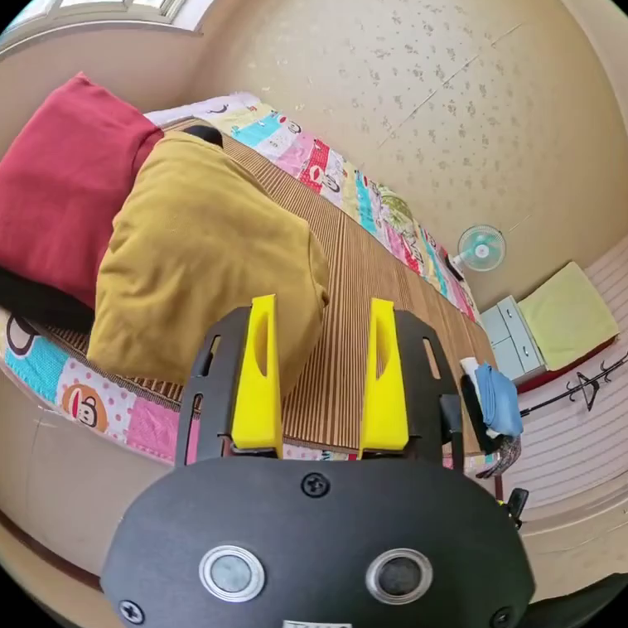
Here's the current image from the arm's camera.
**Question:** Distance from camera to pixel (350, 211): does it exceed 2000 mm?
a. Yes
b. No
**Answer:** b.

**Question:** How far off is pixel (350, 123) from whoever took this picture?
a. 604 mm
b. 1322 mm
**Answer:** b.

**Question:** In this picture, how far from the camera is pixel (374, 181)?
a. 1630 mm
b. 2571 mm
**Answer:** a.

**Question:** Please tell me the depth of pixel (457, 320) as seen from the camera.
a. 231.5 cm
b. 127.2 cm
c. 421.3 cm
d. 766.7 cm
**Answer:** b.

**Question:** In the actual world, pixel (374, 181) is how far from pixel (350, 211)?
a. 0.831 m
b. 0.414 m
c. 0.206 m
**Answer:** a.

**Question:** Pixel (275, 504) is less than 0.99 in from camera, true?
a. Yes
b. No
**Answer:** b.

